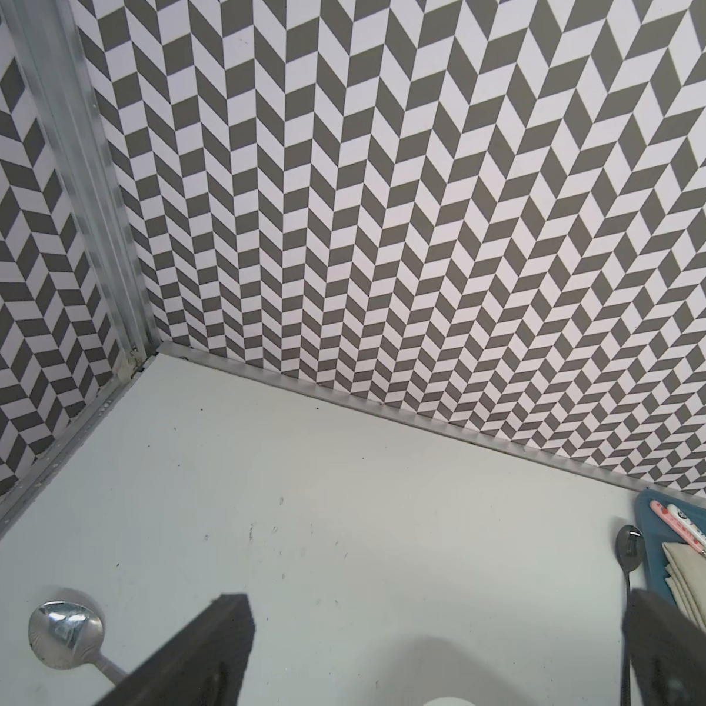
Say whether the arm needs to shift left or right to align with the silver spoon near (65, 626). Left.
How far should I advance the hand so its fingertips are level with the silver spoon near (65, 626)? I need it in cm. 13.6 centimetres.
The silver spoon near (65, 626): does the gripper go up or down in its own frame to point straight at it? Down.
